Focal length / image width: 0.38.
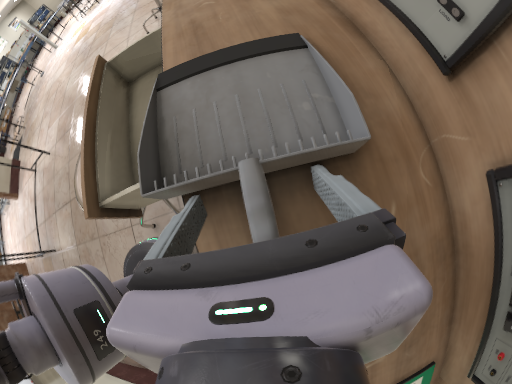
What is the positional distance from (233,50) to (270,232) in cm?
26.5

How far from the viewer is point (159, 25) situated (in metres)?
1.26

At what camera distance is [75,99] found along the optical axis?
134.5 cm

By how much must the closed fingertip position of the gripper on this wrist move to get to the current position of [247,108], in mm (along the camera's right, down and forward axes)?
(-11, -103, 38)

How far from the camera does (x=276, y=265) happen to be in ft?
0.20

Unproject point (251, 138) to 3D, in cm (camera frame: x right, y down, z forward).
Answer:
(-0.5, -6.2, 21.9)

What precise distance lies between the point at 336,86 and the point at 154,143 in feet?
0.79

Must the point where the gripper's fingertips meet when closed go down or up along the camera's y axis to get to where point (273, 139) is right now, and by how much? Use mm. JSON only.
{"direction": "up", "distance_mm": 60}

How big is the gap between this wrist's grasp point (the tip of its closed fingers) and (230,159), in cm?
5.9

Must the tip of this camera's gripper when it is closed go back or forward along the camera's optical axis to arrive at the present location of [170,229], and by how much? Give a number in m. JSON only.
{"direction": "back", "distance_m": 0.057}

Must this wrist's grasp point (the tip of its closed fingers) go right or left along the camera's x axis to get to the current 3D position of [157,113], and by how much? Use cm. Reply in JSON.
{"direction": "left", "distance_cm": 14.5}

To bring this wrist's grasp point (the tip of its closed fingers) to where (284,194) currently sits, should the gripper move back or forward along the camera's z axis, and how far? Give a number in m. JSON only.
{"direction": "forward", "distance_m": 0.026}

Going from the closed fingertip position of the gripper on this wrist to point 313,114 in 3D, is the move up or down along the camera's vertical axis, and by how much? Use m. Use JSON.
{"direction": "up", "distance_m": 0.093}

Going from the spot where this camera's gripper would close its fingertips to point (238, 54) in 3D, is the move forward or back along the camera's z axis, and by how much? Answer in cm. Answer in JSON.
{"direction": "forward", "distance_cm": 4.6}

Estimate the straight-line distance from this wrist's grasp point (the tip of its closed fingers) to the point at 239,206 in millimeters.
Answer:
40

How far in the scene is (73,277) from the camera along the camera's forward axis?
12.39 inches

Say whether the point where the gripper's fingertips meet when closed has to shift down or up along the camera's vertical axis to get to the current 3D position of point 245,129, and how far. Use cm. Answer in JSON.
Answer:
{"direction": "up", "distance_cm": 7.4}

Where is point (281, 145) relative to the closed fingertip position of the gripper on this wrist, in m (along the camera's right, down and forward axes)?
(0.028, -0.053, 0.029)

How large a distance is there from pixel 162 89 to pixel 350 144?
0.891 feet

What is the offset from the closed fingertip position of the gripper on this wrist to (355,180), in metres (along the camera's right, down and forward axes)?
(0.114, -0.013, 0.017)
